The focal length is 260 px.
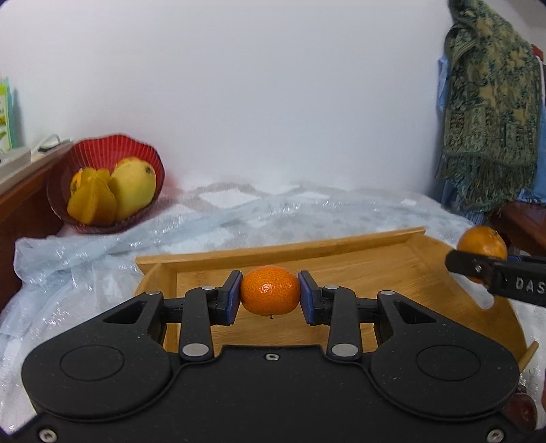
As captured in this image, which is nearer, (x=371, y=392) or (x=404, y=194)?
(x=371, y=392)

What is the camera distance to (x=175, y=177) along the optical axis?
0.54m

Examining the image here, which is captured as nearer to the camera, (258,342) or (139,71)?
(258,342)

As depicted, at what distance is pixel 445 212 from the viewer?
483mm

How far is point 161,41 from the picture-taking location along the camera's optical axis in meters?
0.39

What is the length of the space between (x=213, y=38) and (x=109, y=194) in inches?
14.16

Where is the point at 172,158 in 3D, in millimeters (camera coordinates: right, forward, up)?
(-215, 517, 122)

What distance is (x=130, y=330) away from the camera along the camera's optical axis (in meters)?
0.06

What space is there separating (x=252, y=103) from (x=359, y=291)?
1.376 ft

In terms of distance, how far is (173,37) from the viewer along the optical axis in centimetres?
39.2

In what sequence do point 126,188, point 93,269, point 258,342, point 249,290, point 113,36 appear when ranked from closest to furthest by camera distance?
point 249,290, point 258,342, point 93,269, point 126,188, point 113,36

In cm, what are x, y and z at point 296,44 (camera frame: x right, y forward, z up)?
(5.2, 44.3, 35.6)

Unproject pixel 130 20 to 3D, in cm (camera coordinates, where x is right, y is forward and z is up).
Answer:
(-29.2, 34.7, 40.1)

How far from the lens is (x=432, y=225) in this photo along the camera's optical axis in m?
0.41

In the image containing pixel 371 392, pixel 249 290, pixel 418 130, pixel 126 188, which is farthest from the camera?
pixel 418 130

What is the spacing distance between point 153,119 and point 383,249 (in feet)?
1.61

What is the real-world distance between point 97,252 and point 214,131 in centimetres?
34.8

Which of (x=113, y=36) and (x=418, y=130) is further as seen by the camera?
(x=418, y=130)

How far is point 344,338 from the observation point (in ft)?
0.22

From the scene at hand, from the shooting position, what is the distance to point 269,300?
0.411 ft

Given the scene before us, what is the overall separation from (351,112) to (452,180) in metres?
0.30

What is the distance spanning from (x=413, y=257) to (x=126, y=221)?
0.41 metres

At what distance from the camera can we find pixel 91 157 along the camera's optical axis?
0.40 meters
